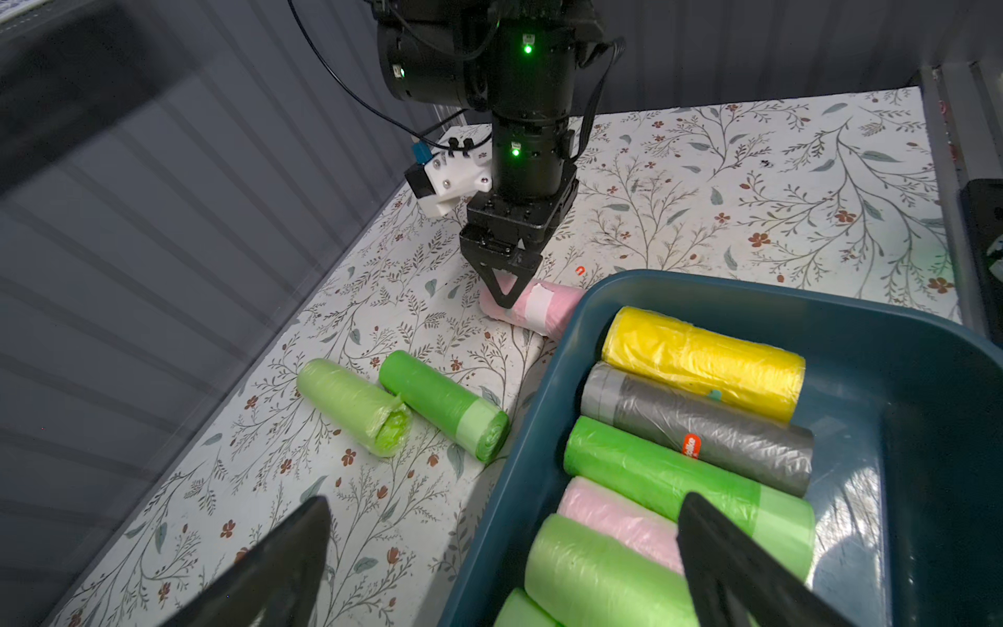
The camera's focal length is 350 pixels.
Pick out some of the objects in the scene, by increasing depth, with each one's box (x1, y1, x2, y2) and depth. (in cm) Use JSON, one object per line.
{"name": "green plastic bag roll", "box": [524, 515, 698, 627], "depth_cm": 18.1}
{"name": "gray plastic bag roll", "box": [581, 362, 814, 497], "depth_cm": 22.2}
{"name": "green plastic bag roll", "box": [564, 416, 815, 582], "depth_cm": 23.3}
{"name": "yellow plastic bag roll", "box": [602, 307, 806, 423], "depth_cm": 24.3}
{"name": "green plastic bag roll", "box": [379, 351, 510, 463], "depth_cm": 29.9}
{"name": "green plastic bag roll", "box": [297, 358, 412, 457], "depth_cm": 32.3}

